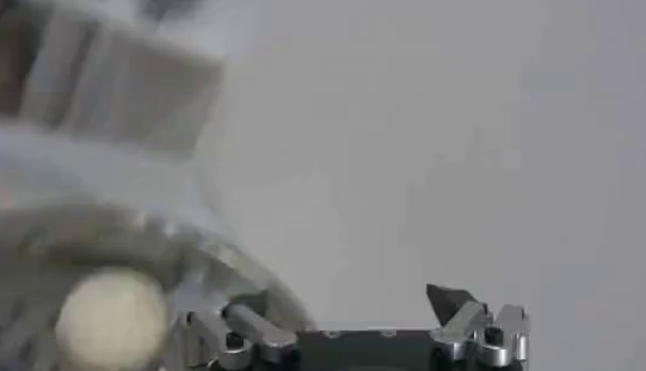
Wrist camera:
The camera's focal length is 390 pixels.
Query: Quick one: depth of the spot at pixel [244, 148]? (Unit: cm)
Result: Depth: 73.1 cm.
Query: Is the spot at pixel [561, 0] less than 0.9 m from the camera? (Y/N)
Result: Y
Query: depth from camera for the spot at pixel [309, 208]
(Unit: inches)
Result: Looks like 23.4 in.
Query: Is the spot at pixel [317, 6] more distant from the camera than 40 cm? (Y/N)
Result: Y
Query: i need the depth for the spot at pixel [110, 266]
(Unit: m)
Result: It's roughly 0.322 m from the lens.
